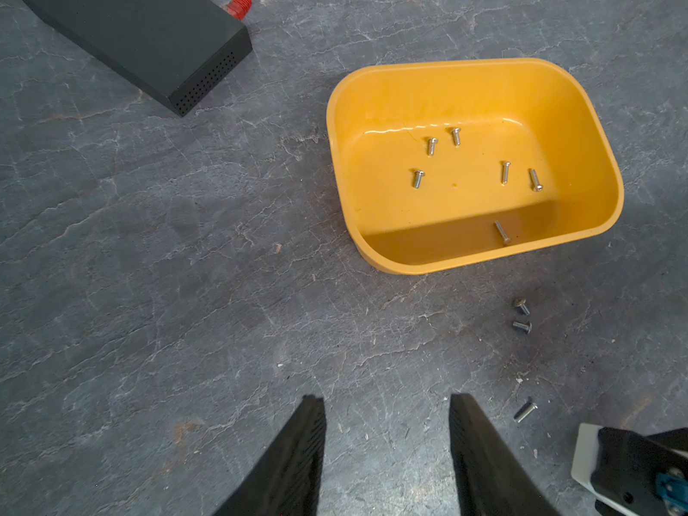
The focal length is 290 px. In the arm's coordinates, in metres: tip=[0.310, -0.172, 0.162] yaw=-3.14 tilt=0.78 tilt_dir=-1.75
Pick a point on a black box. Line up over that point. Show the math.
Black box: at (173, 45)
Where the gripper would land: (351, 373)
Gap right in the image ≈ -0.166 m
Gap up in the image ≈ 0.256 m
Image right, in the arm's axes = (cos(yaw), sin(yaw)) = (cos(-3.14), sin(-3.14)) = (-1.000, -0.002)
Image up, in the arm's axes = (-sin(yaw), cos(yaw)) = (0.002, -1.000)
Move = gap right × image right + gap up × image up = -0.166 × (-1.000, -0.002) + 0.256 × (0.002, -1.000) = (0.167, -0.256) m
Goal = tip + move = (0.310, -0.172) + (0.167, -0.256) = (0.477, -0.428) m
Distance to move = √(0.167² + (-0.256)²) = 0.306 m
Lined up before moving (within 0.02 m)? 0.306 ≥ 0.02, so no
